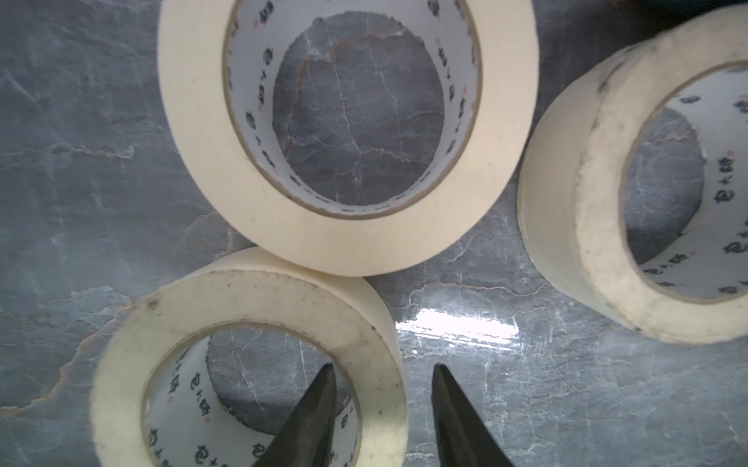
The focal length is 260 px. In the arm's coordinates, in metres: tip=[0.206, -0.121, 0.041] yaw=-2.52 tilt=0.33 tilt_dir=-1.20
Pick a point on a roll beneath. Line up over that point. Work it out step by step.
Roll beneath: at (679, 297)
Going straight down, the gripper lands at: (380, 377)
Offset right in the picture ≈ 0.112 m
Offset up in the picture ≈ 0.026 m
Picture right, in the arm's axes = (cos(yaw), sin(yaw)) = (cos(-2.52), sin(-2.52)) = (-0.813, -0.582)
Picture up, in the arm's axes = (-sin(yaw), cos(yaw)) = (0.582, -0.813)
Move = offset right × picture right + offset up × picture up = 0.112 × (-0.813, -0.582) + 0.026 × (0.582, -0.813) = (-0.076, -0.086) m
Goal = tip + move = (0.206, -0.121) + (-0.076, -0.086) = (0.130, -0.207) m
Length of the move = √((-0.076)² + (-0.086)²) = 0.115 m
Lined up before the move (within 0.02 m)? 0.115 ≥ 0.02, so no
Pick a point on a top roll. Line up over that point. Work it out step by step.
Top roll: at (224, 43)
Going straight down, the gripper lands at: (380, 377)
Offset right in the picture ≈ -0.047 m
Offset up in the picture ≈ 0.104 m
Picture right, in the arm's axes = (cos(yaw), sin(yaw)) = (cos(-2.52), sin(-2.52)) = (-0.813, -0.582)
Picture up, in the arm's axes = (-sin(yaw), cos(yaw)) = (0.582, -0.813)
Move = offset right × picture right + offset up × picture up = -0.047 × (-0.813, -0.582) + 0.104 × (0.582, -0.813) = (0.099, -0.057) m
Goal = tip + move = (0.206, -0.121) + (0.099, -0.057) = (0.305, -0.178) m
Length of the move = √(0.099² + (-0.057)²) = 0.114 m
Lined up before the move (within 0.02 m)? 0.114 ≥ 0.02, so no
